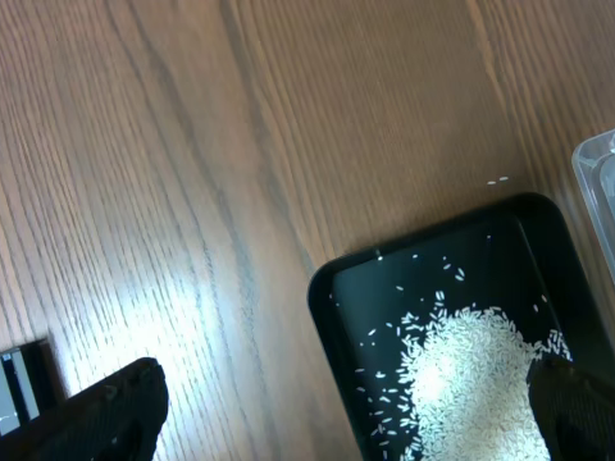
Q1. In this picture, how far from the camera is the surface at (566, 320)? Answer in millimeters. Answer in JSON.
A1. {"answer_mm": 299}

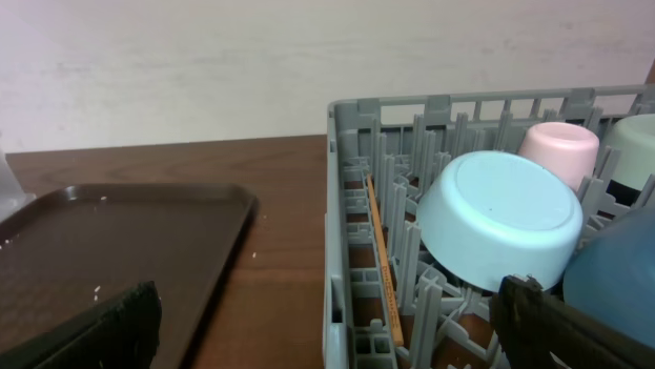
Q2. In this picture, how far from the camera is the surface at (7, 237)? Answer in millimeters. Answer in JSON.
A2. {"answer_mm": 396}

